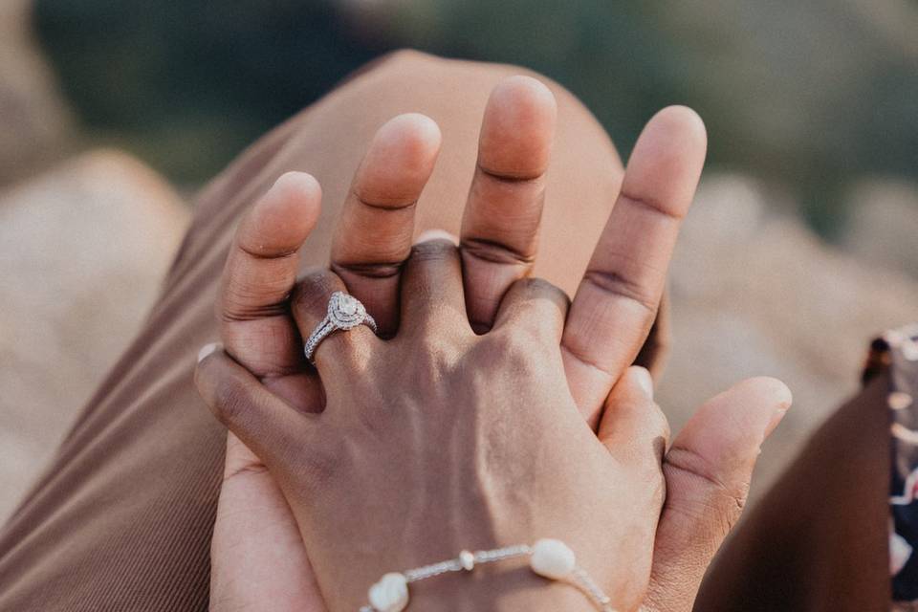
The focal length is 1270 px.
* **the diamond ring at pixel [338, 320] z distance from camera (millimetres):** 275
